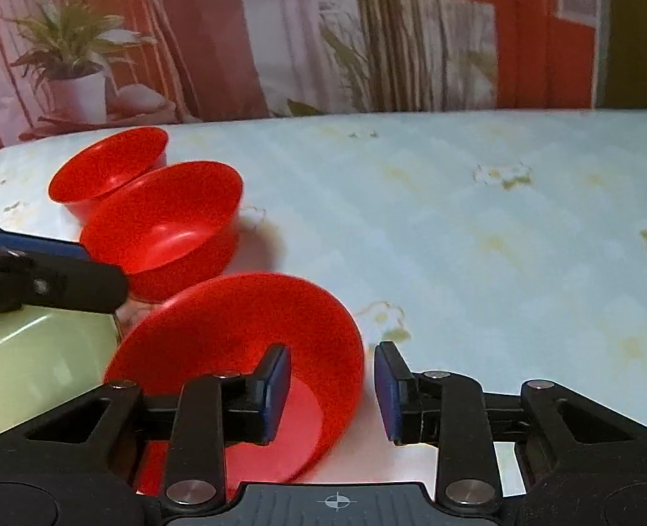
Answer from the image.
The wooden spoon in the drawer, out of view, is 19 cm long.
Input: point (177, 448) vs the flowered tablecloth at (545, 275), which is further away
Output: Ranking point (177, 448) and the flowered tablecloth at (545, 275) by depth, the farther comes out as the flowered tablecloth at (545, 275).
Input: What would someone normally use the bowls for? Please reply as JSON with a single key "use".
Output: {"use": "holding or serving food"}
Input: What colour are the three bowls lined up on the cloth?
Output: Bright red
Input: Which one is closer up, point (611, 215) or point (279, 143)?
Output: Point (611, 215) and point (279, 143) differ in depth, and the closer of them is point (611, 215).
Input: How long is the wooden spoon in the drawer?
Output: 19 cm
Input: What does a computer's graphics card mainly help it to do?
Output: Render images and video
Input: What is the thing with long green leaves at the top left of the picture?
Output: It is a plant in a pale pot.
